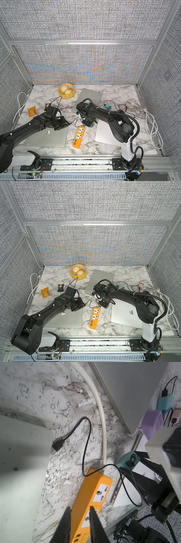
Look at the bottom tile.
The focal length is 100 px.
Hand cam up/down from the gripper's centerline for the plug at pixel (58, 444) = up
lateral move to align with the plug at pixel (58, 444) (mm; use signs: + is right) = -26
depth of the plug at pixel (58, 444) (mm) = 134
